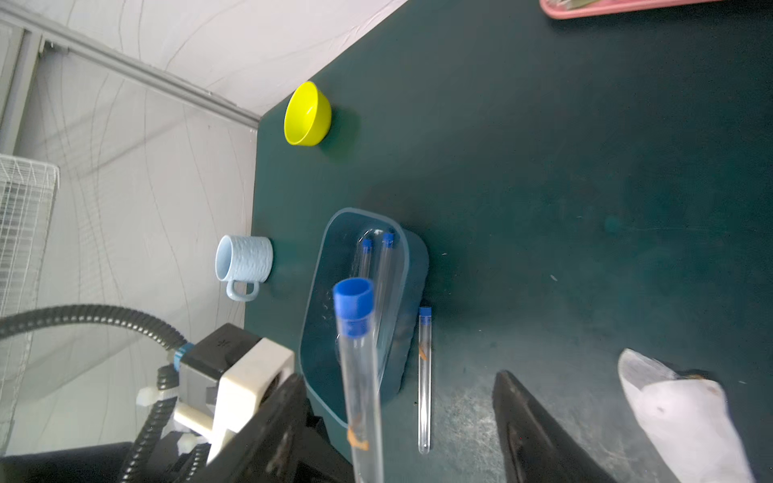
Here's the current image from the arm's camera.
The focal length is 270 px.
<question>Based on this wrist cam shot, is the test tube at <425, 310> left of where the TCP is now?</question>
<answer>nope</answer>
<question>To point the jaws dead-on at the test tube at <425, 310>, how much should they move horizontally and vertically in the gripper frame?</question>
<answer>0.032 m to the right / 0.143 m down</answer>
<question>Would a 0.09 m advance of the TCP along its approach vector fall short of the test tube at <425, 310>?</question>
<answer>yep</answer>
